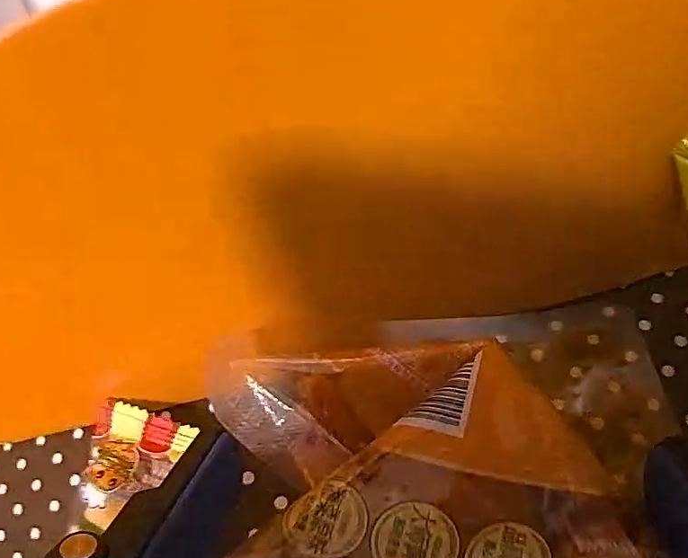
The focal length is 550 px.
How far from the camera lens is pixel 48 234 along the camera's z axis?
0.319ft

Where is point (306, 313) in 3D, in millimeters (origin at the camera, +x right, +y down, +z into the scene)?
(-9, 8, 132)

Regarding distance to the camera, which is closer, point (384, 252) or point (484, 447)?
point (484, 447)

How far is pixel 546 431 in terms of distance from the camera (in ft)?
0.312

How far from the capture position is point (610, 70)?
89mm

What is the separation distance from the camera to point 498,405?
9.9cm

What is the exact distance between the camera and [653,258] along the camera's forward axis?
0.142 meters

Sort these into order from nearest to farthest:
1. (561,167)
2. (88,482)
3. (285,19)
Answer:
(285,19)
(561,167)
(88,482)

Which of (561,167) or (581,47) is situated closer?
(581,47)

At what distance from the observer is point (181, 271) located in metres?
0.113

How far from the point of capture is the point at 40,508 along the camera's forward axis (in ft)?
0.480

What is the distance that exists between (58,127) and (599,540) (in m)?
0.113

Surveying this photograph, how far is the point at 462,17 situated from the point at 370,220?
0.046 metres

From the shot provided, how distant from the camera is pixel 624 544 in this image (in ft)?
0.247

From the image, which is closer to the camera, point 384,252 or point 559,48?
point 559,48

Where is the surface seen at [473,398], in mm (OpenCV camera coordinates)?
(24, 23, 100)

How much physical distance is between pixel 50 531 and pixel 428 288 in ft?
0.448

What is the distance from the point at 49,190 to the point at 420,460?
82mm

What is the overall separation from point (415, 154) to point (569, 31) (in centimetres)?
3.6

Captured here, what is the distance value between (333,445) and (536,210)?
67mm

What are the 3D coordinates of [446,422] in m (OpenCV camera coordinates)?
(0.018, 0.026, 0.097)

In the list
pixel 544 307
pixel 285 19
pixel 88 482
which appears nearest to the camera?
pixel 285 19

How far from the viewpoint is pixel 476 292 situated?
139mm
